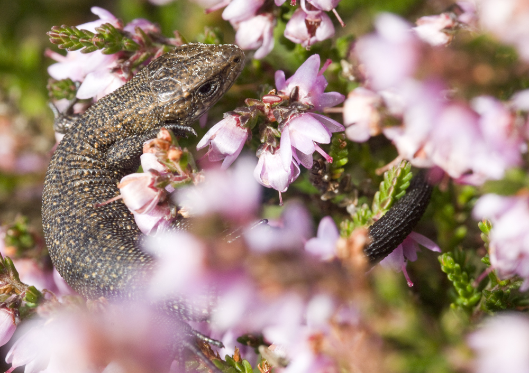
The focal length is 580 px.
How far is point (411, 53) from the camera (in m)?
0.06
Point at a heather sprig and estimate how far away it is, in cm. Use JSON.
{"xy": [92, 39], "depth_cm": 8.6}
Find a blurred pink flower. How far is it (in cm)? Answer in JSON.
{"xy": [225, 193], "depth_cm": 6.3}
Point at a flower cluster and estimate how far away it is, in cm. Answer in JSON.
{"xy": [429, 111], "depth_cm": 6.4}
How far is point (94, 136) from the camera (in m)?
0.11
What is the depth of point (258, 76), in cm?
10.4
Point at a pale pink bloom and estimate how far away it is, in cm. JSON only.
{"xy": [89, 63], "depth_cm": 8.9}
